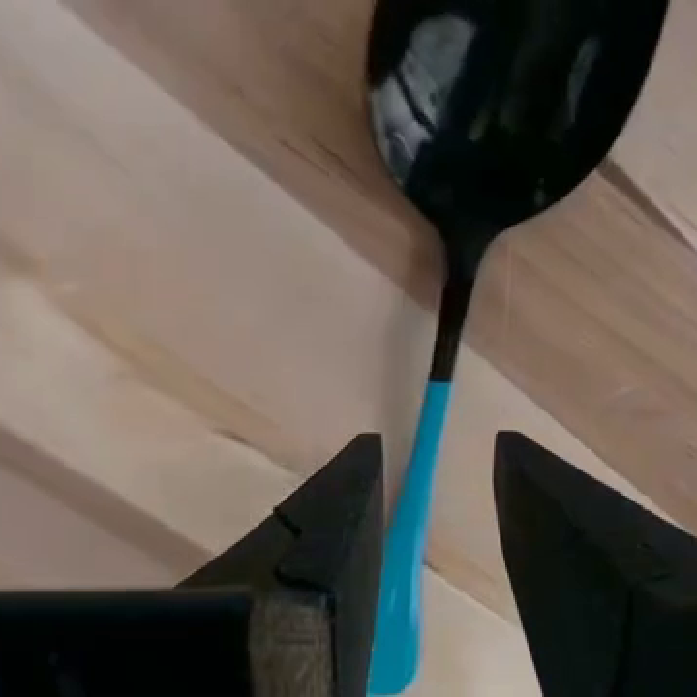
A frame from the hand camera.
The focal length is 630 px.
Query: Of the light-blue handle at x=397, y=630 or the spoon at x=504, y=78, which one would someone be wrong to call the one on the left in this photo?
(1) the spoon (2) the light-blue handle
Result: 1
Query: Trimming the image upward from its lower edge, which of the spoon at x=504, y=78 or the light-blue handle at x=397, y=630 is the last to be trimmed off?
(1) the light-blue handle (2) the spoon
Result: 2
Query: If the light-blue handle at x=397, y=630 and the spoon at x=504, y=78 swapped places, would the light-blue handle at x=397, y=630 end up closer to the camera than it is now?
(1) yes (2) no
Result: 1
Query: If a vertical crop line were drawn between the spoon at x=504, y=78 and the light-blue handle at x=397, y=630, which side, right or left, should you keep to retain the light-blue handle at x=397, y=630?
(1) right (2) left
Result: 2
